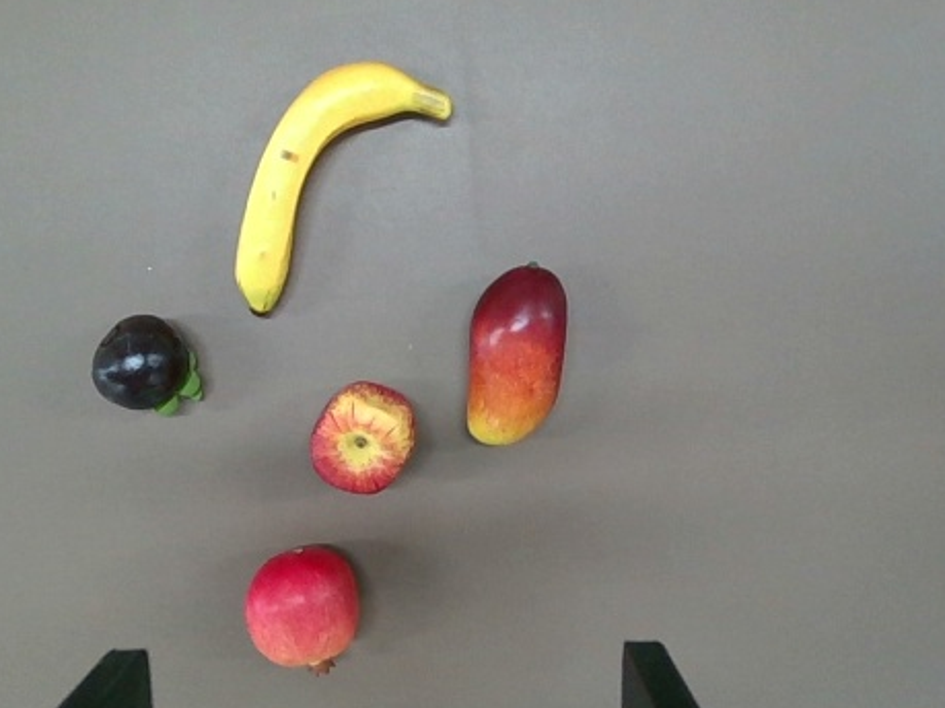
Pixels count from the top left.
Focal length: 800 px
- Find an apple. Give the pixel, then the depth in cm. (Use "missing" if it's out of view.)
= 363,439, 51.0 centimetres
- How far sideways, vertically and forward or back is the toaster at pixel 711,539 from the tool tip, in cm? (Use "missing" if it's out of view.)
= missing
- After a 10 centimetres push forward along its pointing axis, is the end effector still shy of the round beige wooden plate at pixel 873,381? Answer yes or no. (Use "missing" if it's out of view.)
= missing
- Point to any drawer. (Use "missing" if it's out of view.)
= missing
